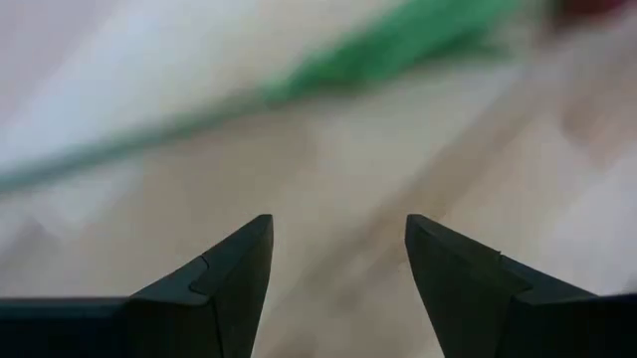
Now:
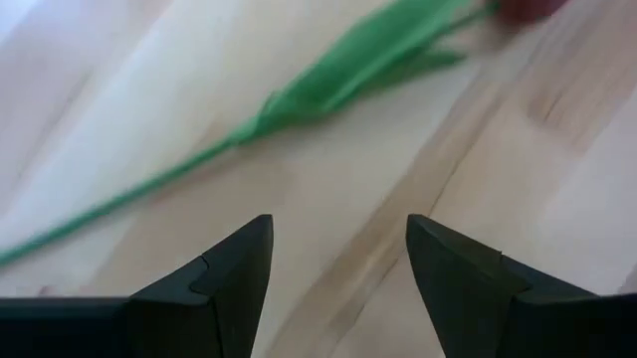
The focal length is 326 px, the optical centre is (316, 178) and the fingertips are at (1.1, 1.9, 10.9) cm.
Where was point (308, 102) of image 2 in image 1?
[346, 69]
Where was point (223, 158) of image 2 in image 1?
[245, 113]
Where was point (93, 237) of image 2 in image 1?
[84, 182]
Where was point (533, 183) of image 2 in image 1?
[553, 190]
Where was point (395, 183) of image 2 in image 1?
[420, 169]
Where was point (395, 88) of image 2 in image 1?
[438, 69]
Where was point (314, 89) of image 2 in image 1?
[356, 56]
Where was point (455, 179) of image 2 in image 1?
[479, 175]
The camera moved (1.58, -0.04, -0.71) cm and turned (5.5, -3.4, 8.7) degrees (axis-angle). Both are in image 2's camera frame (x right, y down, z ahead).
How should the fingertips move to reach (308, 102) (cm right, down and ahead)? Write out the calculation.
Same point in image 1: (346, 69)
Lens distortion: small
Corrected for the turn = (346, 69) rotated by (-5.5, 3.4, -8.7) degrees = (350, 98)
Disparity in x = 350 - 308 = 42 px
Pixels from centre = 350 - 316 = 34 px
Depth = (focal length · move right - pixels from centre · move ahead) / disparity = (326 · 1.58 - 34 · (-0.71)) / 42 = (515.08 - (-24.14)) / 42 = 539.22 / 42 = 12.8 cm
Right of the camera = (x - centre x) · depth / focal length = (308 - 316) · 12.8 / 326 = -0.3 cm
Down from the camera = (y - centre y) · depth / focal length = (102 - 178) · 12.8 / 326 = -3.0 cm
Offset = (right, down, depth) - fingertips = (-0.3, -3.0, 12.8) - (1.1, 1.9, 10.9) = (-1.4, -4.9, 1.9) cm
Is that point where the fingertips would close? no
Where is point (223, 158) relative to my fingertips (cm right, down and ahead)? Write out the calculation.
Same point in image 1: (245, 113)
Lens distortion: small
Corrected for the turn = (245, 113) rotated by (-5.5, 3.4, -8.7) degrees = (259, 155)
Disparity in x = 259 - 223 = 36 px
Pixels from centre = 259 - 316 = -57 px
Depth = (focal length · move right - pixels from centre · move ahead) / disparity = (326 · 1.58 - (-57) · (-0.71)) / 36 = (515.08 - 40.47) / 36 = 474.61 / 36 = 13.2 cm
Right of the camera = (x - centre x) · depth / focal length = (223 - 316) · 13.2 / 326 = -3.8 cm
Down from the camera = (y - centre y) · depth / focal length = (158 - 178) · 13.2 / 326 = -0.8 cm
Offset = (right, down, depth) - fingertips = (-3.8, -0.8, 13.2) - (1.1, 1.9, 10.9) = (-4.9, -2.7, 2.3) cm
Is that point where the fingertips would close? no
